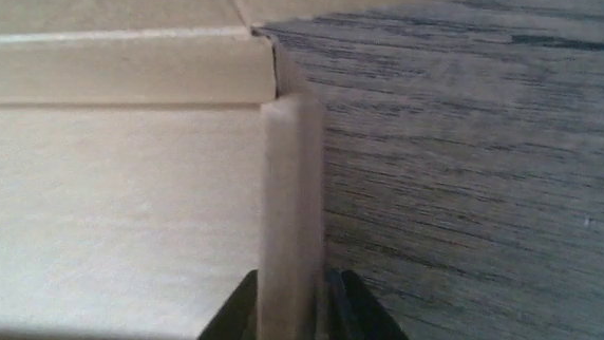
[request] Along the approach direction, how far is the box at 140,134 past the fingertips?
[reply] Approx. 0.031m
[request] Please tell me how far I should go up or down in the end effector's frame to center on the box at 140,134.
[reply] Up by 0.026m
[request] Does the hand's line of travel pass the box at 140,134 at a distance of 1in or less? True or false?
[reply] False
